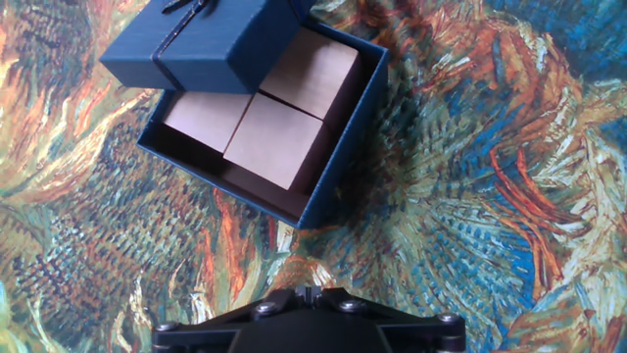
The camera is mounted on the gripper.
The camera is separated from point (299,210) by 38.7 cm.
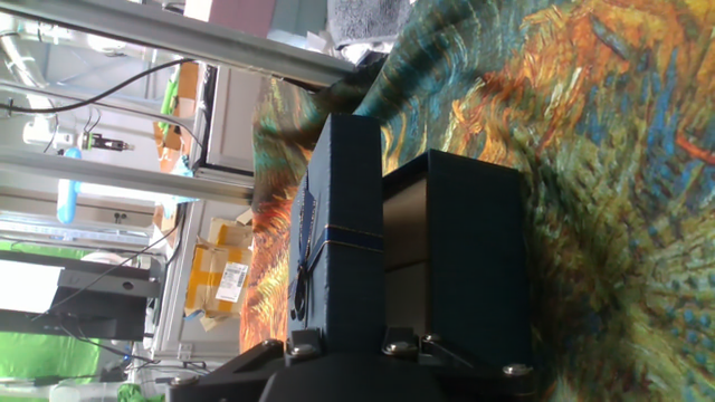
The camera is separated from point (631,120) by 26.8 cm.
